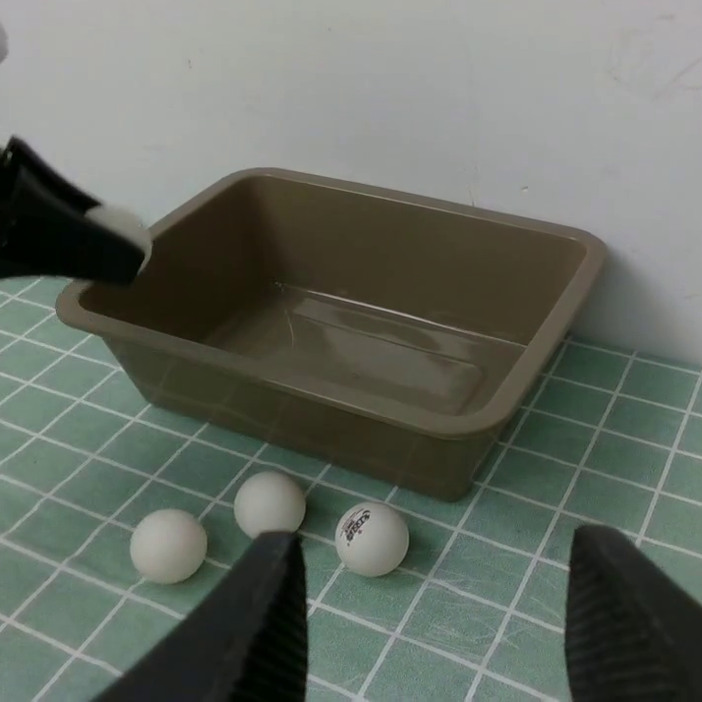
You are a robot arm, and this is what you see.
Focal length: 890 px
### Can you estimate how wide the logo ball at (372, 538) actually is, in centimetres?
4.1 cm.

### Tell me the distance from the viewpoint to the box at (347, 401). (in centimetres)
48.2 cm.

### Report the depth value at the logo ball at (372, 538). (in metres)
0.478 m.

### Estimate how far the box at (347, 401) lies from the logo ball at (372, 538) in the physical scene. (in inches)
2.9 in.

